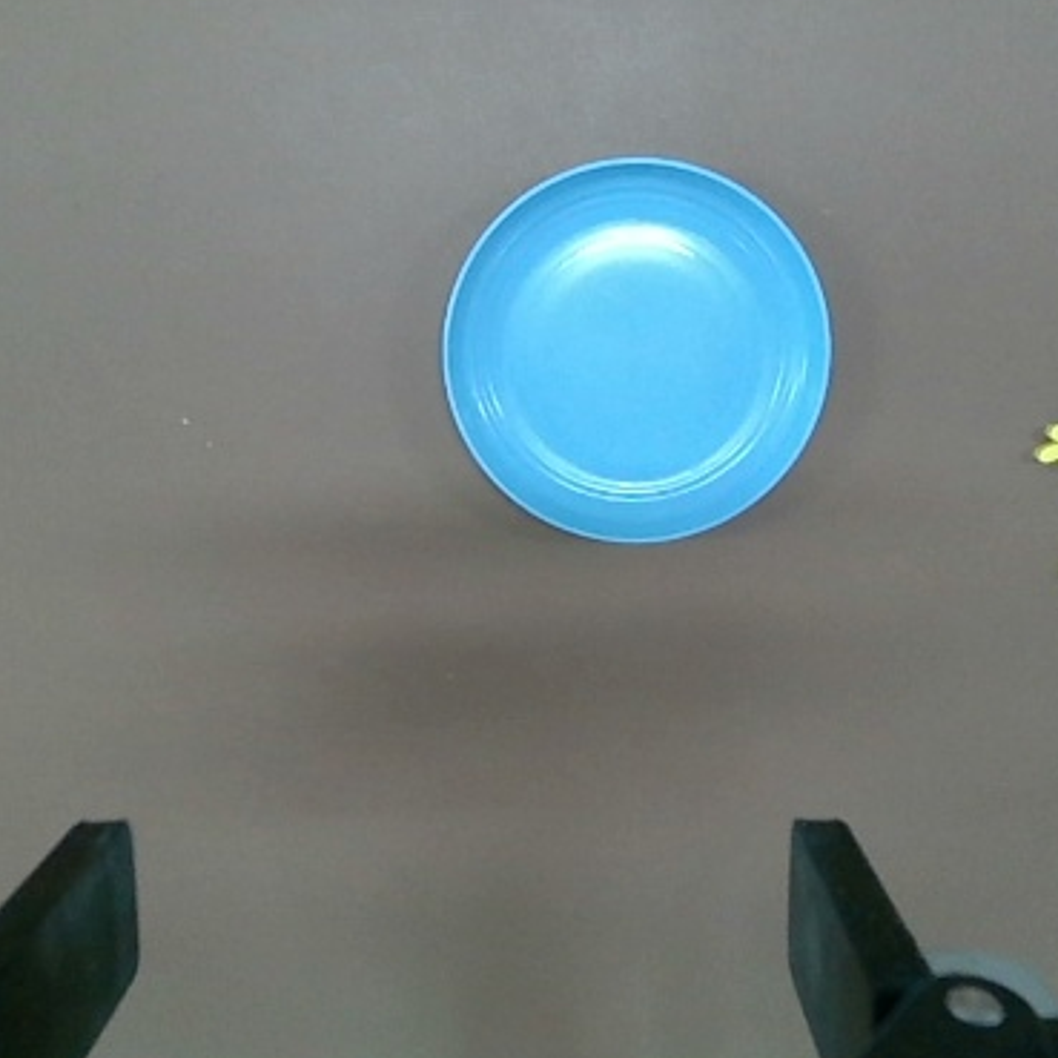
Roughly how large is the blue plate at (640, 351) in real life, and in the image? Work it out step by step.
Actual span ≈ 19.9 cm
Edges: (442, 351), (832, 351)
Span in pixels = 832 - 442 = 390 px
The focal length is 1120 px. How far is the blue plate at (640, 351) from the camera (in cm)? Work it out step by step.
Distance from the camera = focal length * actual span / span in pixels = 1120 * 19.9 / 390 = 57.1 cm
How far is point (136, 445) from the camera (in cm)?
60.2
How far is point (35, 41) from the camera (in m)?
0.570
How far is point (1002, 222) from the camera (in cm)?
58.1
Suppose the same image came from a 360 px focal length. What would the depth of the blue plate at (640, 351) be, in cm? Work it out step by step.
Distance from the camera = focal length * actual span / span in pixels = 360 * 19.9 / 390 = 18.4 cm
